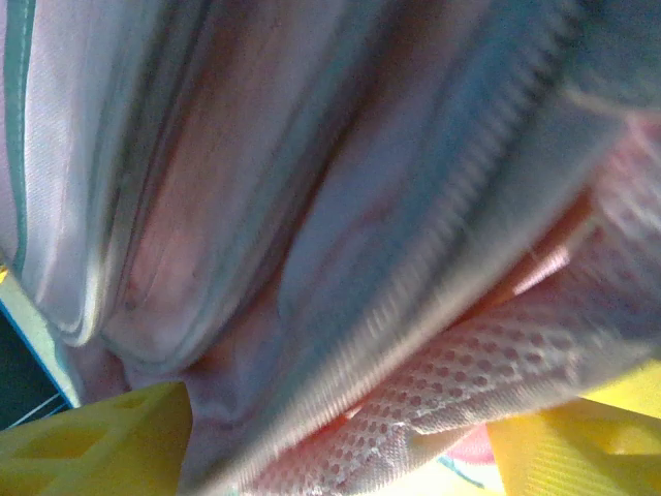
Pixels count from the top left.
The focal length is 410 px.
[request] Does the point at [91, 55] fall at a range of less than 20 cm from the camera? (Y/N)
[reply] Y.
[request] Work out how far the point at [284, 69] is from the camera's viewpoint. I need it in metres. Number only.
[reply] 0.092
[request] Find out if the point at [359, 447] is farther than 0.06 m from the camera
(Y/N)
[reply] Y.
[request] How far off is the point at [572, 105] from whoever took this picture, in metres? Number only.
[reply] 0.056
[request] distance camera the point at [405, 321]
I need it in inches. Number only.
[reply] 3.0
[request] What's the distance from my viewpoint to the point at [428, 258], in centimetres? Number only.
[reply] 7.2
